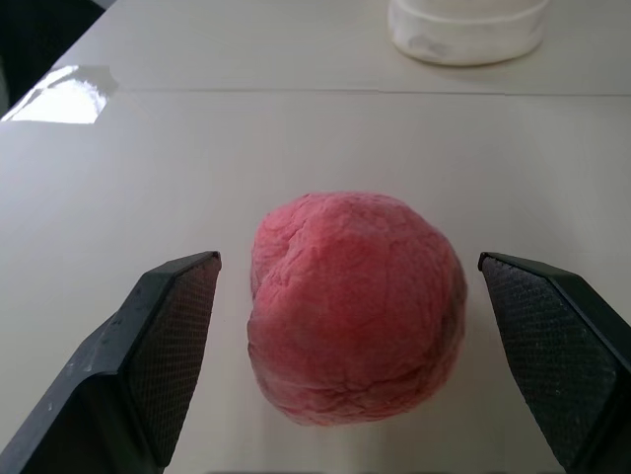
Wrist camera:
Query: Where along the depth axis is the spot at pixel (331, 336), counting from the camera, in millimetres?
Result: 83 millimetres.
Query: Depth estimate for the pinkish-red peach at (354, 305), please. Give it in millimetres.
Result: 83 millimetres.
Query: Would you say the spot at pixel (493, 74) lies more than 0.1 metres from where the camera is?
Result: Yes.
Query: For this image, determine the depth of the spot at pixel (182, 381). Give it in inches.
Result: 3.0 inches.
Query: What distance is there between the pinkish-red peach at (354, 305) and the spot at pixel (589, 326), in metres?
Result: 0.042 metres.
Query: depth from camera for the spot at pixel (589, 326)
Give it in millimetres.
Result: 62 millimetres.
